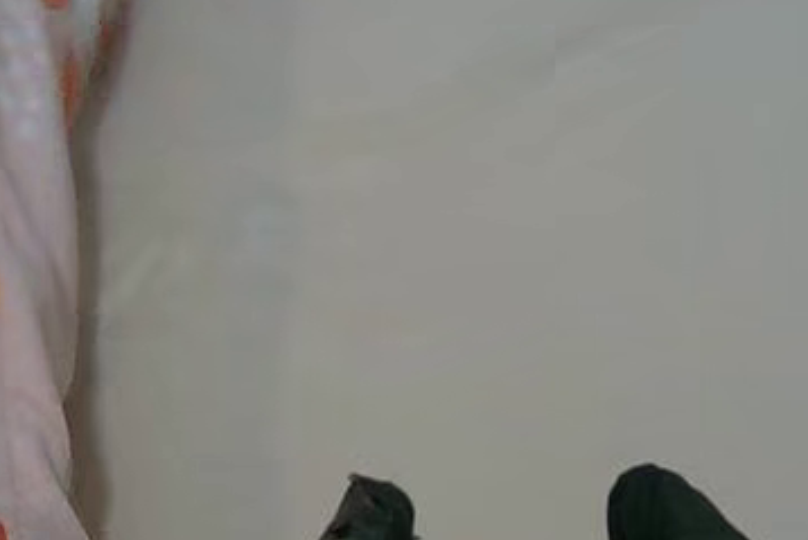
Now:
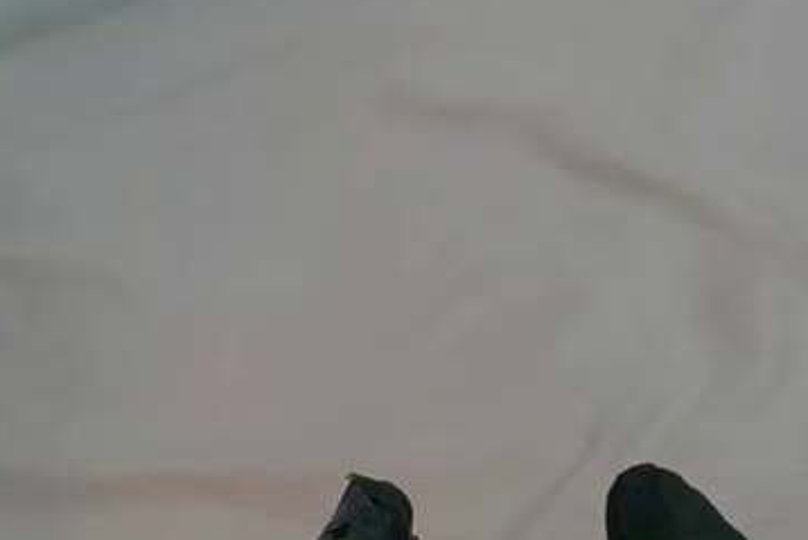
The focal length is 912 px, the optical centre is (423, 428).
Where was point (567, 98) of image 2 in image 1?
out of view
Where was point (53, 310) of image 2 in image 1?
out of view
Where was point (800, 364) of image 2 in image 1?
out of view
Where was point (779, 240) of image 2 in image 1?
out of view
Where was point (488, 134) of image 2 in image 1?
out of view
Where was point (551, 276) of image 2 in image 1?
out of view
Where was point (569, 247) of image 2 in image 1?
out of view
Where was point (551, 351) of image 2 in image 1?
out of view
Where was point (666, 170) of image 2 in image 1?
out of view
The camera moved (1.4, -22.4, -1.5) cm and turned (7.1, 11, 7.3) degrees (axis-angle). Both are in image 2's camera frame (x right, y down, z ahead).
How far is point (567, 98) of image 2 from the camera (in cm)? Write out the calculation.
In image 1: out of view, so can't triangulate
Depth ≈ 56.0 cm
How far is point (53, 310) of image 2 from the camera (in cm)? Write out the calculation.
In image 1: out of view, so can't triangulate
Depth ≈ 53.7 cm
